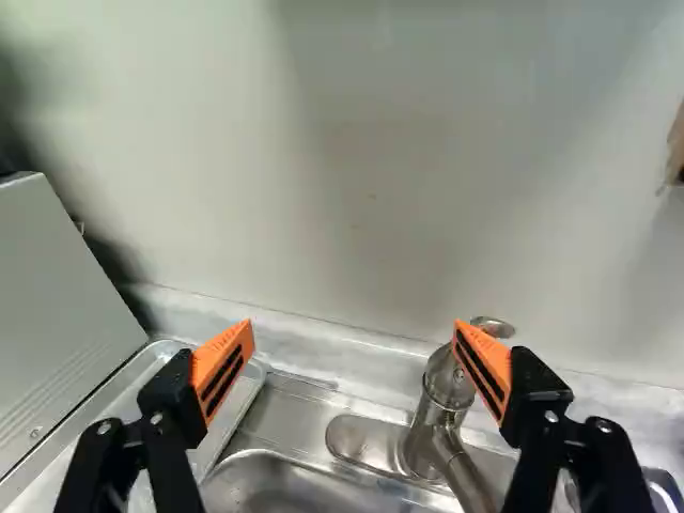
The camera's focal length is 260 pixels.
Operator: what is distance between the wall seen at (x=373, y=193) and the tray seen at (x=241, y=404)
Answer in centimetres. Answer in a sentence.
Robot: As the crow flies, the wall seen at (x=373, y=193) to the tray seen at (x=241, y=404) is 35.4 cm.
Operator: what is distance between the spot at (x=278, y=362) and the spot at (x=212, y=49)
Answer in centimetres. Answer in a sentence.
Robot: As the crow flies, the spot at (x=278, y=362) to the spot at (x=212, y=49) is 41.2 cm.
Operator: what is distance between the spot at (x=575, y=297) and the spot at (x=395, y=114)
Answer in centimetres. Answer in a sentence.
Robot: As the crow flies, the spot at (x=575, y=297) to the spot at (x=395, y=114) is 26.1 cm.
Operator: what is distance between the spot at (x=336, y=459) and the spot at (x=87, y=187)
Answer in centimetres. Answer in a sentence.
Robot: As the crow flies, the spot at (x=336, y=459) to the spot at (x=87, y=187) is 52.3 cm.
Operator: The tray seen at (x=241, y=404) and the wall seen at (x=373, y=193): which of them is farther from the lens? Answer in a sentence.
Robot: Out of the tray seen at (x=241, y=404) and the wall seen at (x=373, y=193), the one further from the camera is the tray.
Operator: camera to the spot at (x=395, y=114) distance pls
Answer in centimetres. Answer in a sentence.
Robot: The camera is separated from the spot at (x=395, y=114) by 21.7 cm.
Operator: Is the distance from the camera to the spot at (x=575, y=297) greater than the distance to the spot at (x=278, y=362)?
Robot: No.
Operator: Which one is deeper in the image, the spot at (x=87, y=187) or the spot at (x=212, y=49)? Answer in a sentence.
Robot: Comparing the spot at (x=212, y=49) with the spot at (x=87, y=187), the object at greater depth is the spot at (x=87, y=187).
